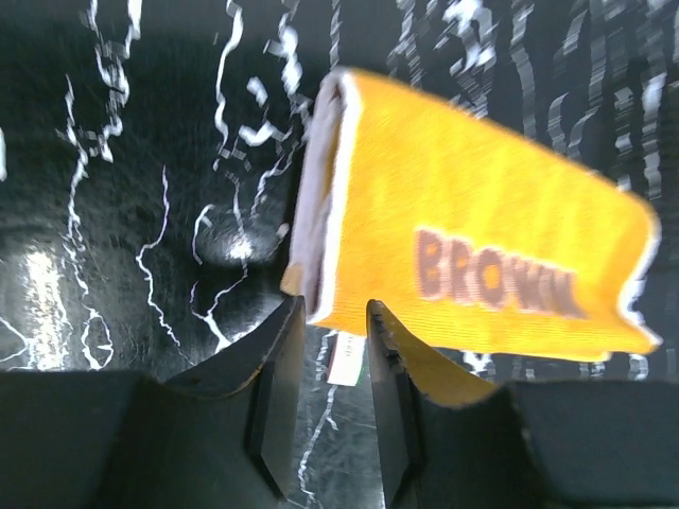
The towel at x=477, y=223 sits 22.8 centimetres from the camera.
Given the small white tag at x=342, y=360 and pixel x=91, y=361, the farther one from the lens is the small white tag at x=342, y=360.
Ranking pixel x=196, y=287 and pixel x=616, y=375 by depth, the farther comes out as pixel x=616, y=375.
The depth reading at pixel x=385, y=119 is 19.1 centimetres.
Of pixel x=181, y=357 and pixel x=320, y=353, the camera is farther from pixel x=320, y=353.
